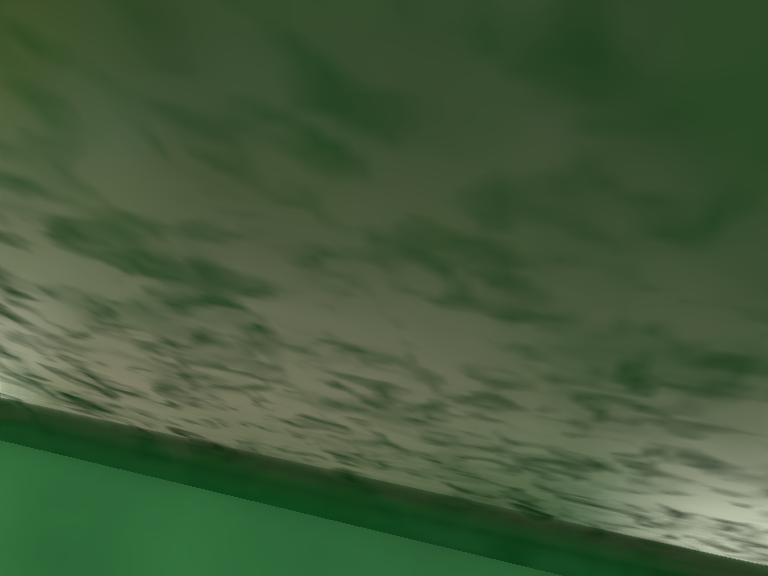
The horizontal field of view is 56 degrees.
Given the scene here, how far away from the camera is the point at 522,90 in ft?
0.387

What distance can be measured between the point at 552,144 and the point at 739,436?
0.161 metres

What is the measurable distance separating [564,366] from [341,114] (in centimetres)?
12.2

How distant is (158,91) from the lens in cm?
14.4

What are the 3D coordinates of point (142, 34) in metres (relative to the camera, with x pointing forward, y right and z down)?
(0.129, -0.043, -0.045)

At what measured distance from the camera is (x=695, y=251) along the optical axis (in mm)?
148

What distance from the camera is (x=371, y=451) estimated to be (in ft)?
1.365

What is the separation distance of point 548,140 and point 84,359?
323mm

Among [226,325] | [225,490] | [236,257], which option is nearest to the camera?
[236,257]

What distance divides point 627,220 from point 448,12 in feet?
0.197

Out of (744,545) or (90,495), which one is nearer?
(744,545)

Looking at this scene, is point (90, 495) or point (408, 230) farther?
point (90, 495)

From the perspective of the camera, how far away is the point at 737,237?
14.0 centimetres

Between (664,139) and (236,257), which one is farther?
(236,257)

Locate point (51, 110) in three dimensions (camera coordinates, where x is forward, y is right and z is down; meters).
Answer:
(0.161, -0.073, -0.039)

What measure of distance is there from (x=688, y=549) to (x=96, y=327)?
365mm

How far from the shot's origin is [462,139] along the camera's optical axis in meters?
0.134

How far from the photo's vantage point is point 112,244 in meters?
0.224

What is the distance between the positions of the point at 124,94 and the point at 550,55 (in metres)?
0.087

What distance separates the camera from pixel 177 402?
427mm

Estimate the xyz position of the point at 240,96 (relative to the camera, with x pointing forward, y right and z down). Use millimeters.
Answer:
(139, -27, -36)

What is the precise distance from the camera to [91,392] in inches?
18.41

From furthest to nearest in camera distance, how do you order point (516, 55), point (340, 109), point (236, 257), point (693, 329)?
point (236, 257) > point (693, 329) > point (340, 109) > point (516, 55)
